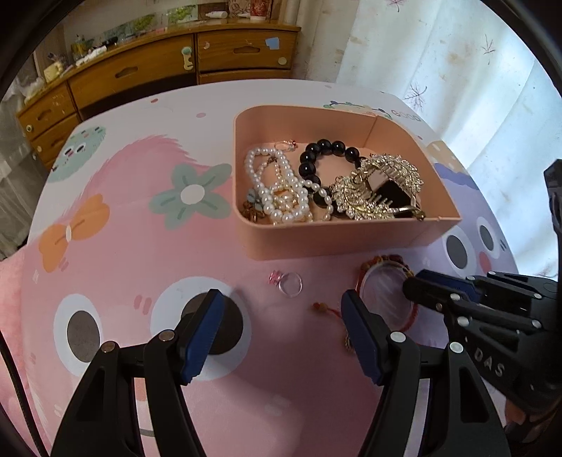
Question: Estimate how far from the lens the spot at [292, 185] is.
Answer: 163 mm

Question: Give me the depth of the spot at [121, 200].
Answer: 158 mm

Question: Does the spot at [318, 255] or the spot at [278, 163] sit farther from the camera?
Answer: the spot at [278, 163]

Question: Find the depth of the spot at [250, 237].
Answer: 121 mm

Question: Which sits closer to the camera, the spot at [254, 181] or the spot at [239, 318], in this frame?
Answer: the spot at [239, 318]

